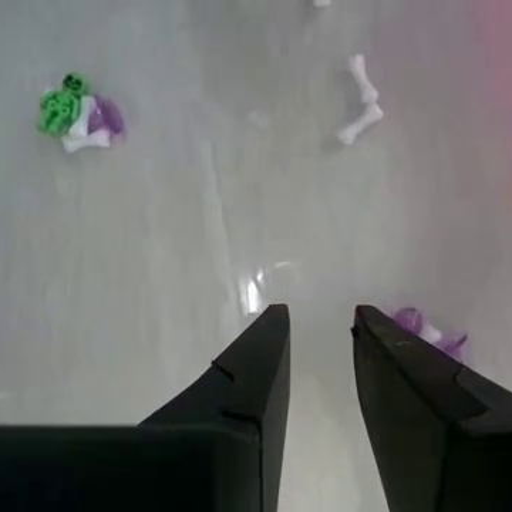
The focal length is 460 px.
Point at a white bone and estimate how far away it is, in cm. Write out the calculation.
Position in the image: (373, 114)
Edge pixels: (342, 141), (378, 108)
Size in pixels = sqrt((378 - 342)**2 + (141 - 108)**2) = 49 px
Real size ~ 2.4 cm
Depth = focal length * real size / size in pixels = 460 * 2.4 / 49 = 22.5 cm
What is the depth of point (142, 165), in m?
0.236
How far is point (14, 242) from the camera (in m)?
0.240
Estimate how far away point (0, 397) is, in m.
0.232
